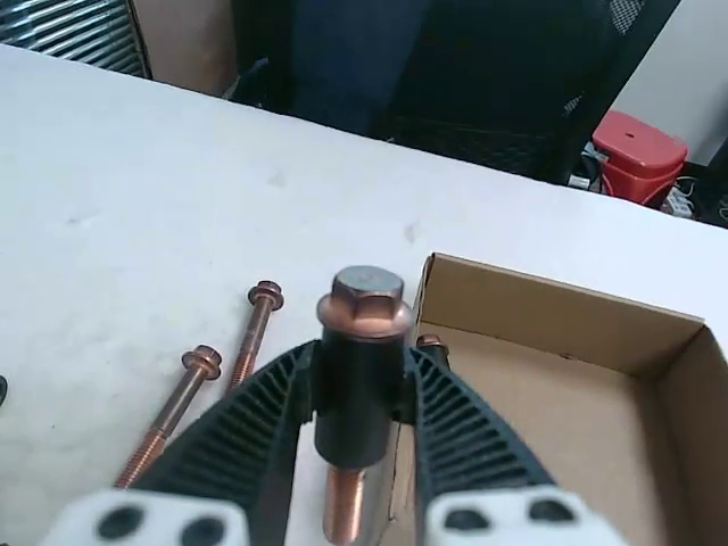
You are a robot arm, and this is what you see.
The photo places the spot at x=259, y=294 at a depth of 0.313 metres.
The distance of the spot at x=403, y=178 from the spot at x=259, y=294 is about 0.226 metres.
The 3D distance between the spot at x=282, y=165 and the spot at x=55, y=412 comes to 0.289 metres.
Depth-wise, of the spot at x=25, y=309 and the spot at x=282, y=165, the nearer is the spot at x=25, y=309.
The additional distance from the camera to the spot at x=403, y=178, beyond the spot at x=47, y=215, is 0.138 metres.
